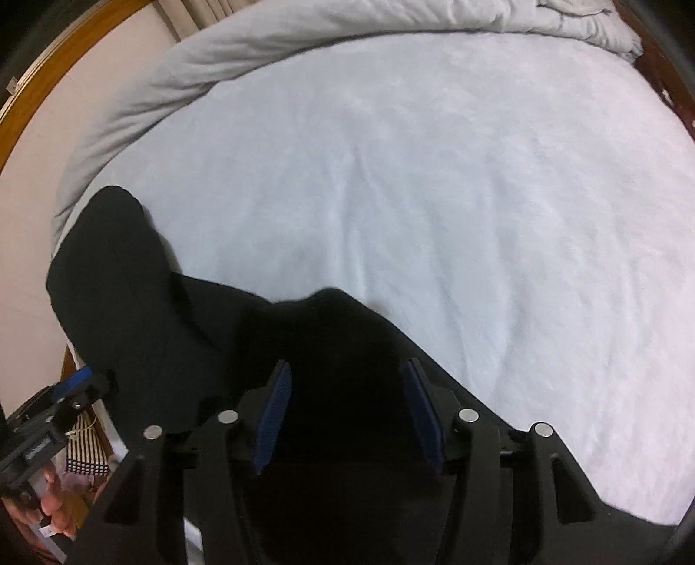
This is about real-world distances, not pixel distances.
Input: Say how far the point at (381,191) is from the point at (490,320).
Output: 13.5 cm.
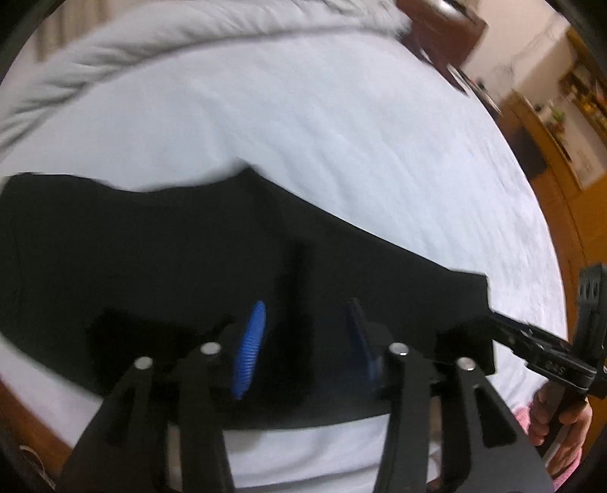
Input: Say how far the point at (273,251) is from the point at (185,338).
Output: 9.7 cm.
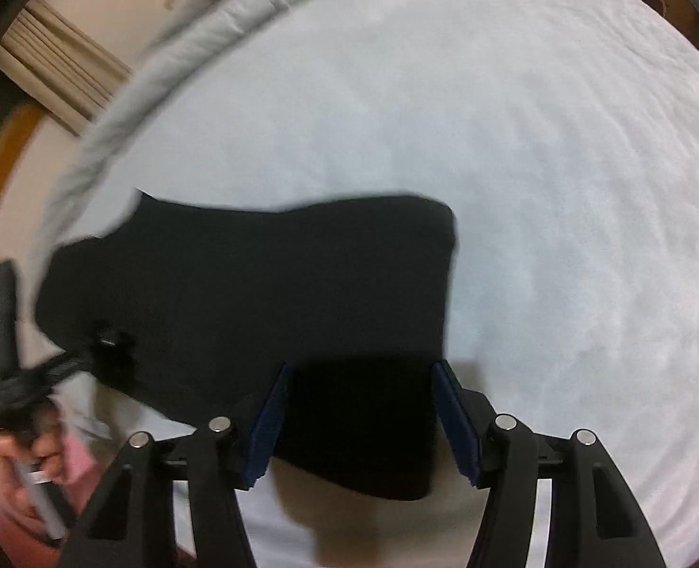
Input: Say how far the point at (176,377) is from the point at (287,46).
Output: 47.4 cm.
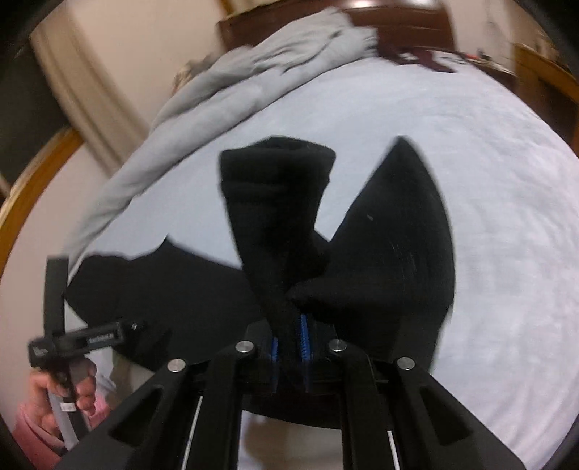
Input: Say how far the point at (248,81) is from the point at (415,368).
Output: 89.9 cm.
